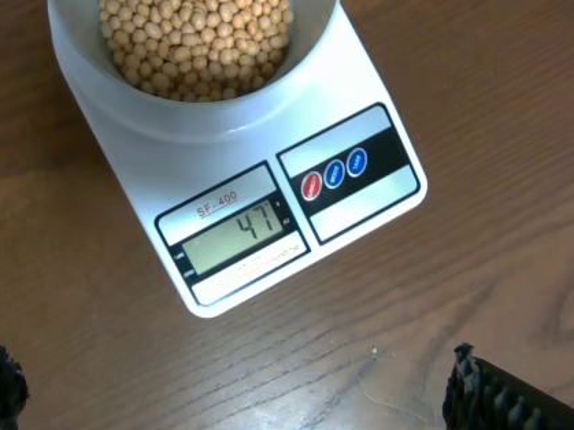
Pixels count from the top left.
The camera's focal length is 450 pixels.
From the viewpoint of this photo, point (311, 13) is 204 millimeters away.
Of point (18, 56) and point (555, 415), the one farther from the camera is point (18, 56).
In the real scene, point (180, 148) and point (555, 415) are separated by 194 millimeters, point to point.
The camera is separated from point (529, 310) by 285 millimeters.
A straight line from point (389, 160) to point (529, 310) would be 130 millimeters long.
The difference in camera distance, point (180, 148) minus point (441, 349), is -45 millimeters.
